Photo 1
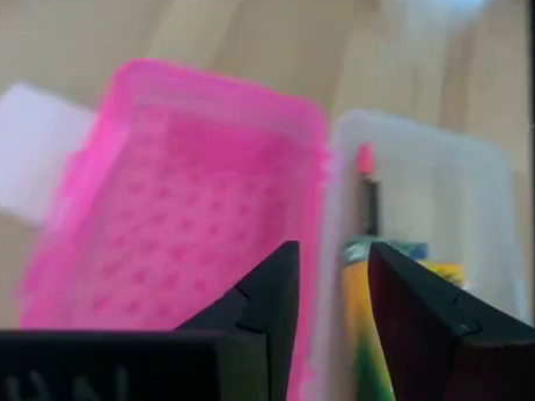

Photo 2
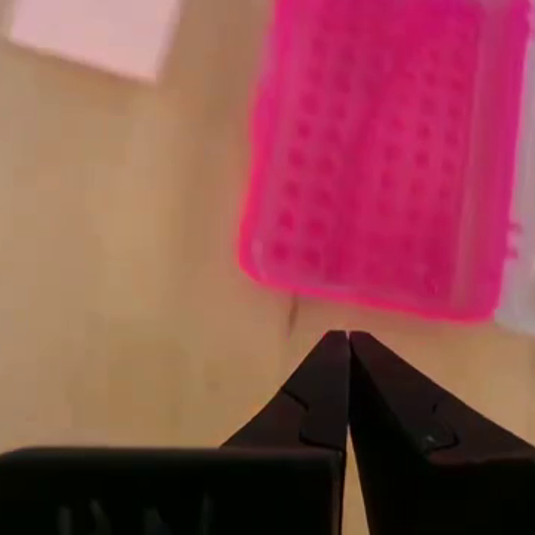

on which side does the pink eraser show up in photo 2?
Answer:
left
